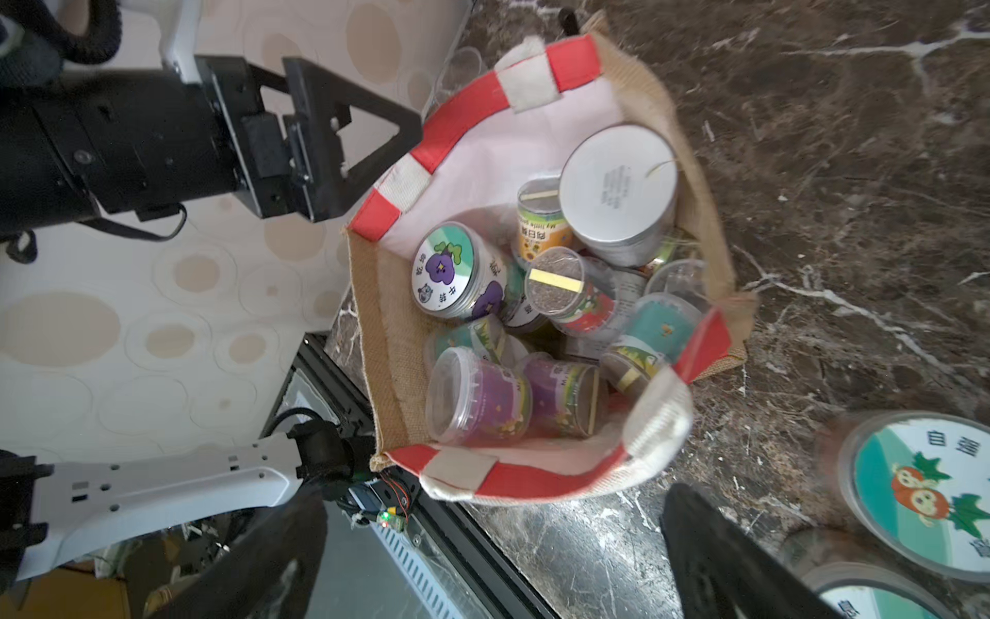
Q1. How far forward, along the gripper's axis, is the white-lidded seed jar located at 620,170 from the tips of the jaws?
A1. 206 millimeters in the pointing direction.

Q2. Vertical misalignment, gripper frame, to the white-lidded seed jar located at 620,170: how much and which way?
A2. 58 millimeters up in the tool frame.

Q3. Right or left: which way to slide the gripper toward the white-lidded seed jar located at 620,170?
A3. The white-lidded seed jar located at 620,170? right.

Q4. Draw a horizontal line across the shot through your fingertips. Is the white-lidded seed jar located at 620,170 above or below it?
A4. The white-lidded seed jar located at 620,170 appears above the fingertips in the shot.

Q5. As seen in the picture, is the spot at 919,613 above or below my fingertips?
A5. In the picture, the spot at 919,613 is below the fingertips.

